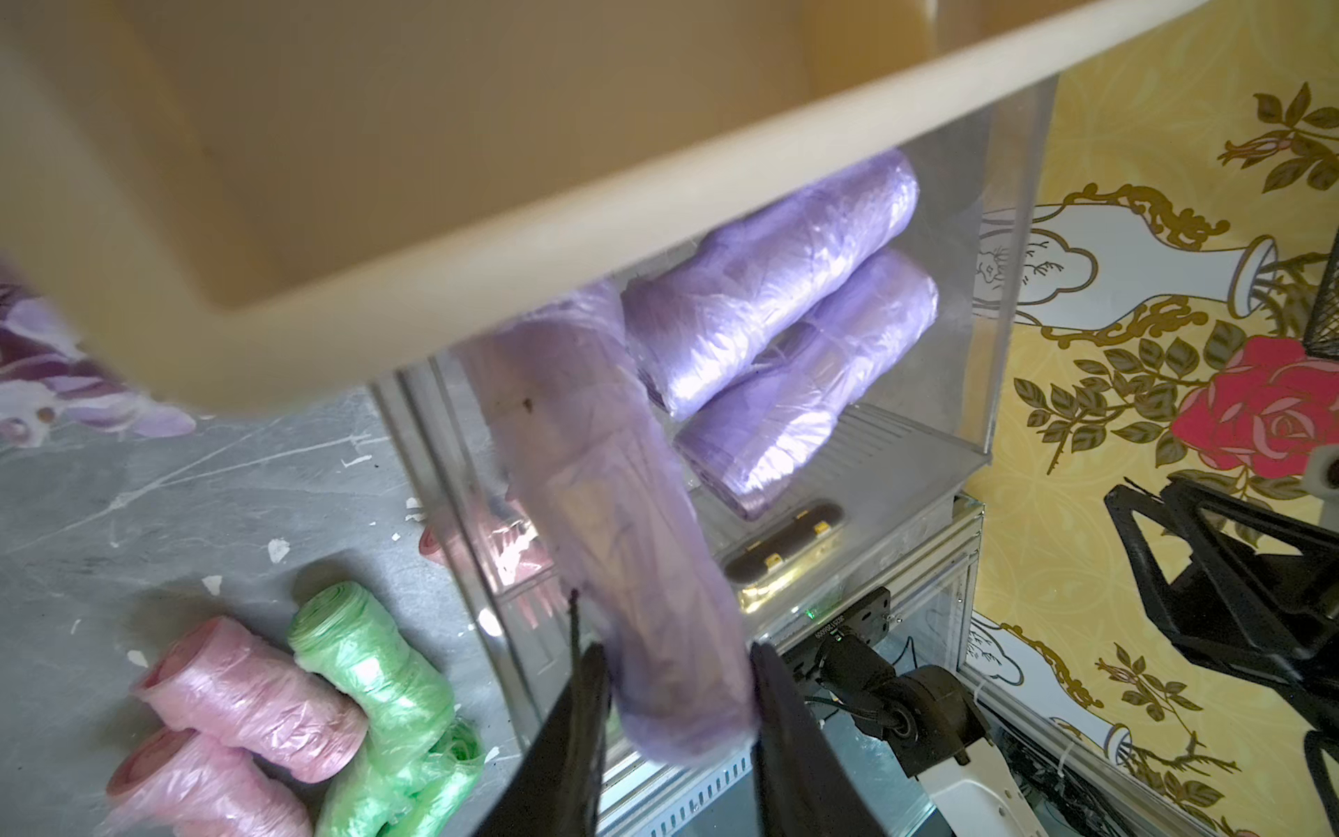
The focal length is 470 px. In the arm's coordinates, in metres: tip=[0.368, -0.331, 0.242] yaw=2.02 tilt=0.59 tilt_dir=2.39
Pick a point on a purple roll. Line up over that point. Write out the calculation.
Purple roll: pixel (764, 425)
Spot straight below the gripper: (674, 671)
Offset right in the image ≈ 0.059 m
Offset up in the image ≈ 0.029 m
Image right, in the arm's axes = (cos(yaw), sin(yaw)) = (cos(2.02), sin(2.02)) = (-0.434, 0.901)
Image up, in the arm's axes = (-sin(yaw), cos(yaw)) = (-0.901, -0.434)
Move = offset right × image right + offset up × image up = 0.059 × (-0.434, 0.901) + 0.029 × (-0.901, -0.434) = (-0.052, 0.041) m
Goal = tip + move = (0.368, -0.331) + (-0.052, 0.041) = (0.316, -0.290) m
Length of the move = √((-0.052)² + 0.041²) = 0.066 m
Lined up to begin with (within 0.02 m)? 0.066 ≥ 0.02, so no
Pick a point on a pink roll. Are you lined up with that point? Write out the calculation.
Pink roll: pixel (225, 687)
Spot straight below the gripper: (674, 671)
Offset right in the image ≈ -0.127 m
Offset up in the image ≈ -0.104 m
Image right, in the arm's axes = (cos(yaw), sin(yaw)) = (cos(2.02), sin(2.02)) = (-0.434, 0.901)
Image up, in the arm's axes = (-sin(yaw), cos(yaw)) = (-0.901, -0.434)
Move = offset right × image right + offset up × image up = -0.127 × (-0.434, 0.901) + (-0.104) × (-0.901, -0.434) = (0.149, -0.069) m
Goal = tip + move = (0.368, -0.331) + (0.149, -0.069) = (0.517, -0.400) m
Length of the move = √(0.149² + (-0.069)²) = 0.164 m
Lined up (within 0.02 m)? 0.164 ≥ 0.02, so no
